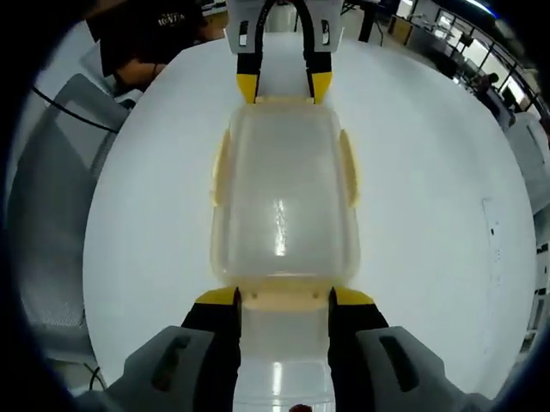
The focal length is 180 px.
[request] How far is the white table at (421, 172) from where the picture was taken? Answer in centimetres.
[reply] Close to 15.4 centimetres.
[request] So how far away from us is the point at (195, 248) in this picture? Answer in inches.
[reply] Approximately 5.2 inches.
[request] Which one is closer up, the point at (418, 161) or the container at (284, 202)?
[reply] That's the container at (284, 202).
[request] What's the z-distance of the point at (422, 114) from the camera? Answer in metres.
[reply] About 0.188 metres.
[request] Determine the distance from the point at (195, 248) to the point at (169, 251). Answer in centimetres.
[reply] 2.7 centimetres
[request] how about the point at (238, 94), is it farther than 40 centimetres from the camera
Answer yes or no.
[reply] No.
